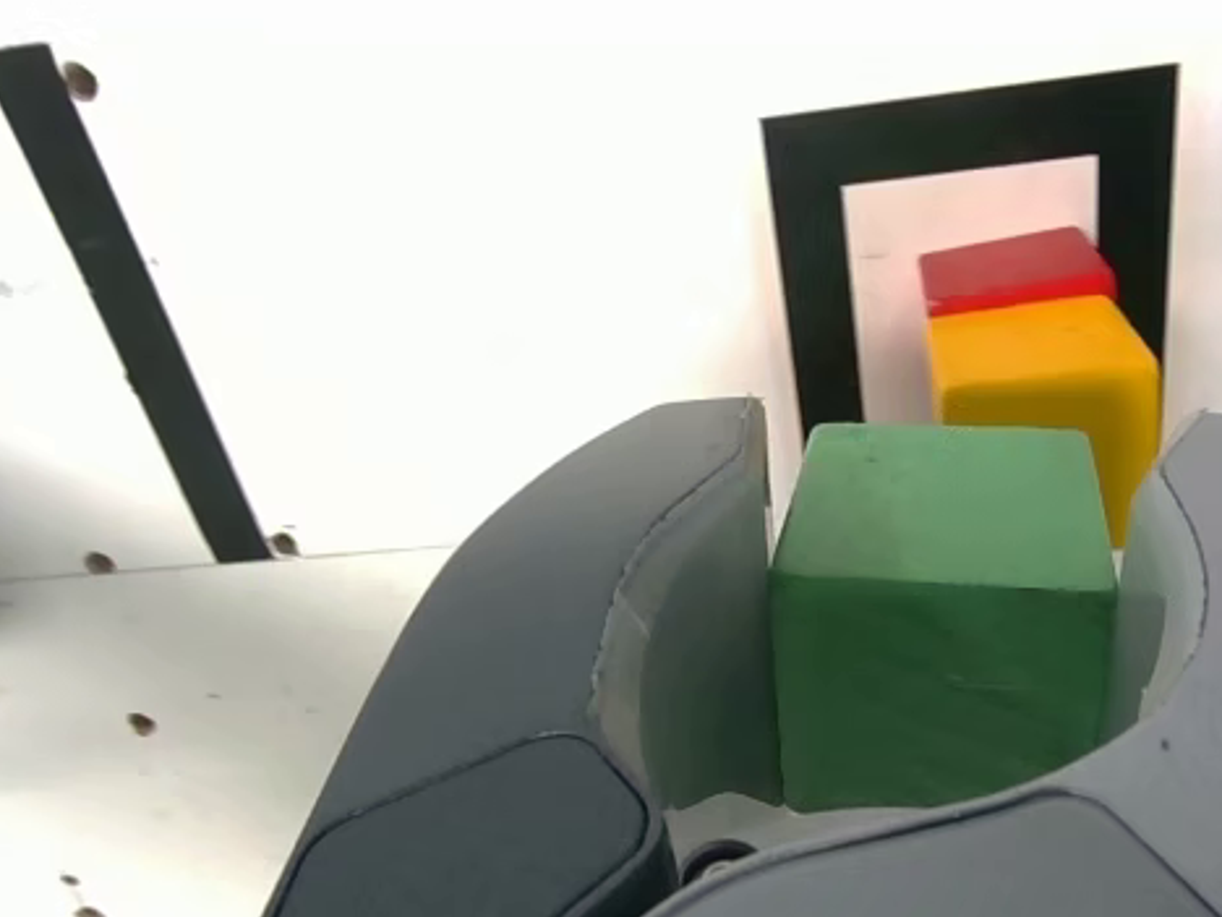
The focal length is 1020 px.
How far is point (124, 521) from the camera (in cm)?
31.6
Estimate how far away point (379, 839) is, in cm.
6.9
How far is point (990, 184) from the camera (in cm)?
24.9
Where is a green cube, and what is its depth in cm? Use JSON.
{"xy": [964, 628], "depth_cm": 11.5}
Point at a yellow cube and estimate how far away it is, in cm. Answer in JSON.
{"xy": [1058, 361], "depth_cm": 19.2}
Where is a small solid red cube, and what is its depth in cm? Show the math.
Pixel: (1058, 262)
Opposite edges: (923, 279), (1105, 262)
Size in the image = sqrt((1105 - 923)**2 + (279 - 262)**2) = 183 px
Actual size ~ 4.1 cm
Distance from the camera = focal length * actual size / size in the image = 1020 * 4.1 / 183 = 22.9 cm
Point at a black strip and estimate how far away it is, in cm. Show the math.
Pixel: (24, 79)
Opposite edges: (11, 48), (239, 561)
Size in the image = sqrt((239 - 11)**2 + (561 - 48)**2) = 561 px
Actual size ~ 14.9 cm
Distance from the camera = focal length * actual size / size in the image = 1020 * 14.9 / 561 = 27.1 cm
